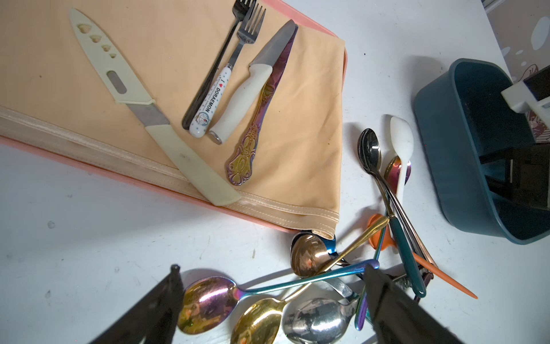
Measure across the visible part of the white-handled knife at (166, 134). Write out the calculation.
Actual span ~ 21.8 cm
Opposite edges: (69, 18), (225, 204)
Apparent span = sqrt((225 - 69)**2 + (204 - 18)**2) = 243 px
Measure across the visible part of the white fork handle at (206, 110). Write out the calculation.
Actual span ~ 8.2 cm
Opposite edges: (193, 136), (230, 68)
Apparent span = sqrt((230 - 193)**2 + (136 - 68)**2) = 77 px
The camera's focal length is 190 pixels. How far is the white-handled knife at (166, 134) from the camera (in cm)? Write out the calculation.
Distance from the camera = focal length * actual span / apparent span = 190 * 21.8 / 243 = 17.0 cm
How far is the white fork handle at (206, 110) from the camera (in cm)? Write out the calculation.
Distance from the camera = focal length * actual span / apparent span = 190 * 8.2 / 77 = 20.2 cm
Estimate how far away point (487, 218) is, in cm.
24.4
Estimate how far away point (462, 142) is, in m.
0.25
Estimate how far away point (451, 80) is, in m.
0.26
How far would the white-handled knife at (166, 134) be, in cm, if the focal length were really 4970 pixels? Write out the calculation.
Distance from the camera = focal length * actual span / apparent span = 4970 * 21.8 / 243 = 445.9 cm
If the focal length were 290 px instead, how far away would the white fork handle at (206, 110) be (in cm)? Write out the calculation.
Distance from the camera = focal length * actual span / apparent span = 290 * 8.2 / 77 = 30.9 cm
